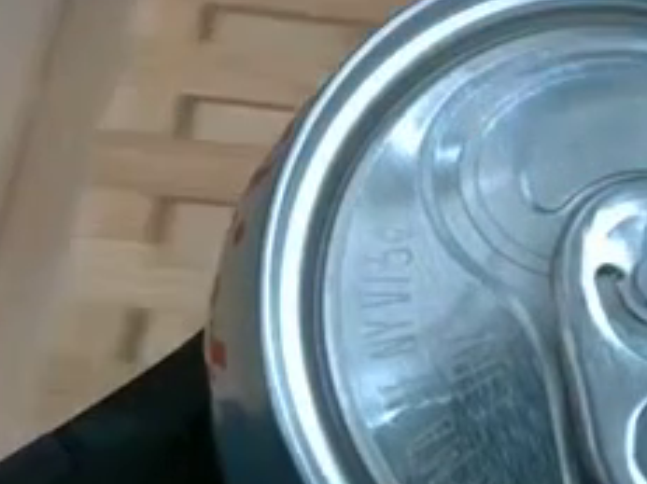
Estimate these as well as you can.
Q: Am I right that the spot at pixel <359, 390> is closer to the camera than the spot at pixel <256, 46>, or not?
A: yes
Q: What's the range from the camera to the spot at pixel <597, 62>?
A: ~6.1 cm
Q: Quick one: depth of the spot at pixel <211, 4>?
A: ~24.0 cm
Q: Guess how far the spot at pixel <553, 57> is from the lens.
A: ~6.1 cm
Q: Report the depth value at the held can at <623, 345>.
A: ~5.5 cm
Q: Checking: how far is the held can at <623, 345> from the spot at pixel <259, 272>?
A: ~2.3 cm
Q: how far the spot at pixel <256, 46> from the spot at pixel <359, 390>
A: ~19.0 cm
Q: Let me know the depth of the spot at pixel <555, 426>.
A: ~5.4 cm
